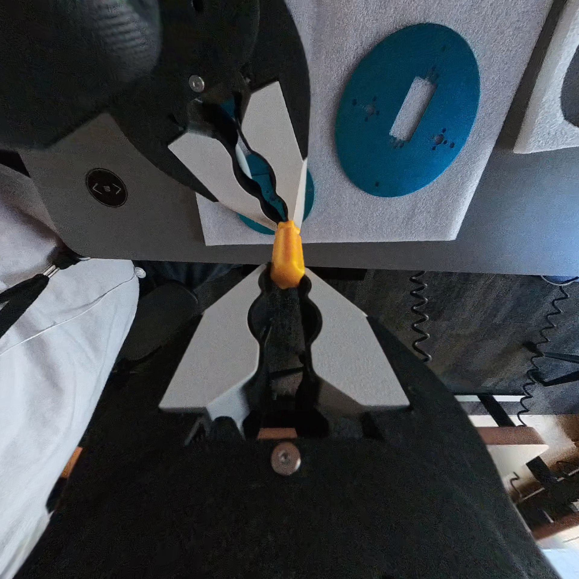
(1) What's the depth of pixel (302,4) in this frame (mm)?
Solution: 167 mm.
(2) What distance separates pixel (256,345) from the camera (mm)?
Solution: 82 mm.
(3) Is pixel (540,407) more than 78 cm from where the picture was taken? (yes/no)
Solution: Yes.
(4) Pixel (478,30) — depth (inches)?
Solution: 7.1 in.
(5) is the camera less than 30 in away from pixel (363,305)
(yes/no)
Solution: No.
